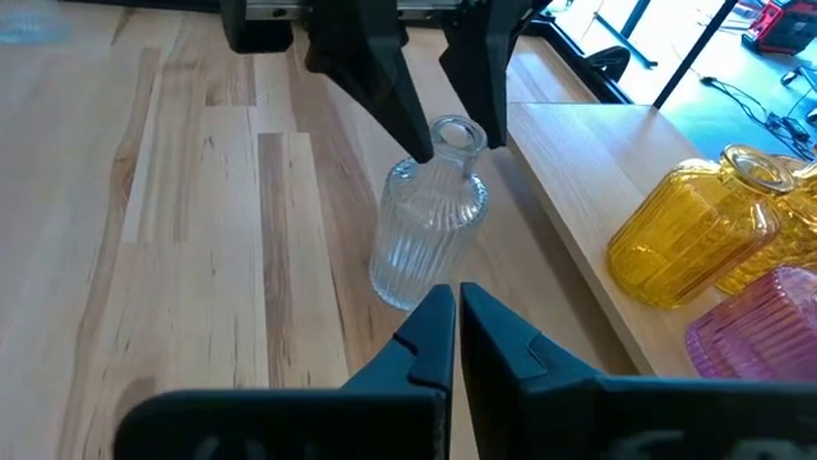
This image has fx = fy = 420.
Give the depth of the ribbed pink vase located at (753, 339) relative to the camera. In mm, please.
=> 211 millimeters
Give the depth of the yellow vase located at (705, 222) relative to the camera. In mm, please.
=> 218 millimeters
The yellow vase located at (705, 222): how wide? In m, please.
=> 0.061 meters
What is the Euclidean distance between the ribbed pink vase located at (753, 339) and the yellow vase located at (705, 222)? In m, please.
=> 0.063 meters
